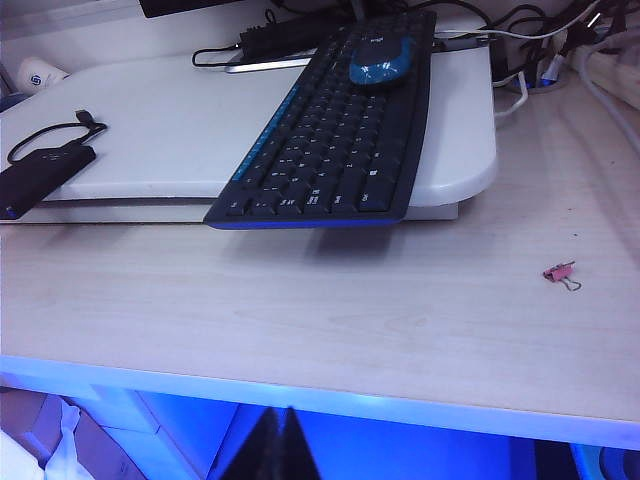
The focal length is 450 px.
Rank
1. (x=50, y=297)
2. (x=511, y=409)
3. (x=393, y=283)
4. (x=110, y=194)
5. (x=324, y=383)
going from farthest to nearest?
(x=110, y=194) > (x=50, y=297) > (x=393, y=283) > (x=324, y=383) > (x=511, y=409)

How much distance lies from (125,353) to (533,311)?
28.2 cm

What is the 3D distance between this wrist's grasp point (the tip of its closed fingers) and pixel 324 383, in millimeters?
189

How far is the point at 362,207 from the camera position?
288 millimetres

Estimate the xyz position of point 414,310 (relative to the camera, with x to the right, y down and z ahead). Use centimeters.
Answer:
(6.0, 4.9, 30.9)

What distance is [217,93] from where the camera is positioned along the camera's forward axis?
23.12 inches

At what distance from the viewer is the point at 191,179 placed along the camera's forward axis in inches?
15.77

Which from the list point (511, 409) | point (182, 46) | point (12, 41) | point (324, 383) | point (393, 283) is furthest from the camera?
point (12, 41)

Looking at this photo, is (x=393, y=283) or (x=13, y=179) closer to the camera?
(x=393, y=283)

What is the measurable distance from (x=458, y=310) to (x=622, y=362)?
9.3cm

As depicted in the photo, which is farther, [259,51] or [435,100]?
[259,51]

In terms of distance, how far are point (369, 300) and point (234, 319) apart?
0.330ft

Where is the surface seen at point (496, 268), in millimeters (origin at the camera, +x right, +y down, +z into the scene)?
(122, 21, 327)

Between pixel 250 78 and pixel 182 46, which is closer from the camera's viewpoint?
pixel 250 78

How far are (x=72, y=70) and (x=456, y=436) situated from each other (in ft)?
3.52

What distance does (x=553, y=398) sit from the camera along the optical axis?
0.24 m

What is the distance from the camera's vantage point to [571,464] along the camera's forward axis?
1.651 ft

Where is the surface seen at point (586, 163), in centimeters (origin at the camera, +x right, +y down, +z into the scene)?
(23.4, -6.7, 41.0)

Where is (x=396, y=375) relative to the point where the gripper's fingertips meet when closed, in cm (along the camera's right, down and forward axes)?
(5.1, 4.5, 17.6)

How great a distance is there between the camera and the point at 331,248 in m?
0.38

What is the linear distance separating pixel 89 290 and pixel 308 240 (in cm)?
19.6

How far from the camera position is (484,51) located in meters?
0.52

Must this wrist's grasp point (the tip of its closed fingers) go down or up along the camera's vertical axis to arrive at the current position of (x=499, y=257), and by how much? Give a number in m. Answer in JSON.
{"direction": "up", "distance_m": 0.023}

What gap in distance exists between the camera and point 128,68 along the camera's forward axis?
80.2 cm

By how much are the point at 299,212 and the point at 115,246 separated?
24.1 centimetres

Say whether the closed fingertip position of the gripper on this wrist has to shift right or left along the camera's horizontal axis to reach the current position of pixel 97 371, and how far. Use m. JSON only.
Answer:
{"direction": "left", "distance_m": 0.155}

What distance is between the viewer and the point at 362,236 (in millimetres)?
385
